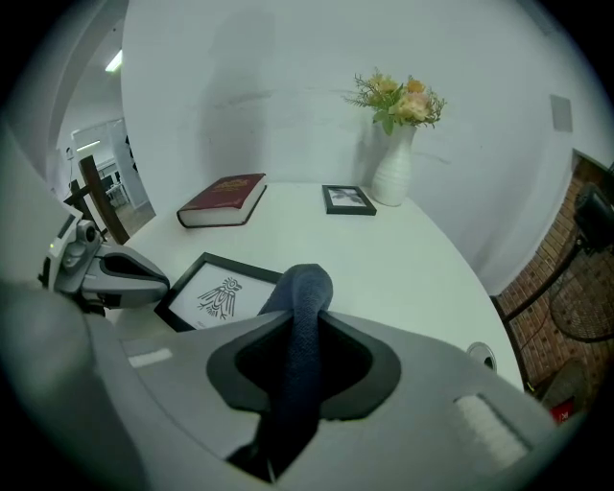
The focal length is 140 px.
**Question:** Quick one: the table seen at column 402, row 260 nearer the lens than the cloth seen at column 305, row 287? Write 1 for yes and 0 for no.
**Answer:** 0

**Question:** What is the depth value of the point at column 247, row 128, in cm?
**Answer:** 36.7 centimetres

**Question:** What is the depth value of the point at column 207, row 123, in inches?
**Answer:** 13.6 inches

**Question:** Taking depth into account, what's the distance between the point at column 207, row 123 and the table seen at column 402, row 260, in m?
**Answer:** 0.657 metres

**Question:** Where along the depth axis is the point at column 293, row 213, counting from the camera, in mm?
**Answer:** 307 millimetres

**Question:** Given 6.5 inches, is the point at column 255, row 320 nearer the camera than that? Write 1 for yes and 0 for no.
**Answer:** 1

